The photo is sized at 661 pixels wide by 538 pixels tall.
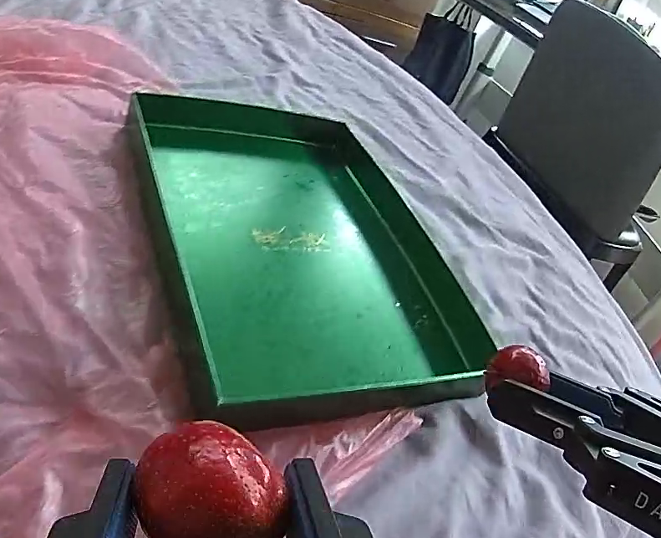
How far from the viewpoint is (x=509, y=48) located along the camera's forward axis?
5.989 ft

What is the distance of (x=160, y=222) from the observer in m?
0.31

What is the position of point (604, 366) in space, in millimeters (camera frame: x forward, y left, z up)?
(452, -277, -83)

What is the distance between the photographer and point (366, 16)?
1746 mm

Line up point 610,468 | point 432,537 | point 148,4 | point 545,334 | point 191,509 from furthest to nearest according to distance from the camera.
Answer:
point 148,4 → point 545,334 → point 432,537 → point 610,468 → point 191,509

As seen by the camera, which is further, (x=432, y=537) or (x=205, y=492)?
(x=432, y=537)

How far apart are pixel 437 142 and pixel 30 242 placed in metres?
0.52

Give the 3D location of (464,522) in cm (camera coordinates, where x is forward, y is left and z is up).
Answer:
(26.6, -8.5, -14.1)

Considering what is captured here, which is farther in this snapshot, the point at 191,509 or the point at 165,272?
the point at 165,272

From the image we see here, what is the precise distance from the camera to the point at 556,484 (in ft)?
1.05

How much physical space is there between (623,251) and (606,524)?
1.05 m

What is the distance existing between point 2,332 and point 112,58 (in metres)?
0.34

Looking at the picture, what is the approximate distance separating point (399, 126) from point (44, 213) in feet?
1.52

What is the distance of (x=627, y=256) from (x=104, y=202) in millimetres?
1307

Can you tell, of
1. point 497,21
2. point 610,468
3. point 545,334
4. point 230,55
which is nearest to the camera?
point 610,468

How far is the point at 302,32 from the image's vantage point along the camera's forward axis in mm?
797

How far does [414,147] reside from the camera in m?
0.61

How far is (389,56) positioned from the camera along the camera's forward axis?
1922mm

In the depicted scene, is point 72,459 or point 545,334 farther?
point 545,334

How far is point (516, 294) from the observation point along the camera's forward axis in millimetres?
472

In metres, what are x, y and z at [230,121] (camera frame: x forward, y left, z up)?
(0.460, 0.088, 0.138)

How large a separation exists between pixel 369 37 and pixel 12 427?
1906 mm

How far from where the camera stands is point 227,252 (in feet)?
1.15
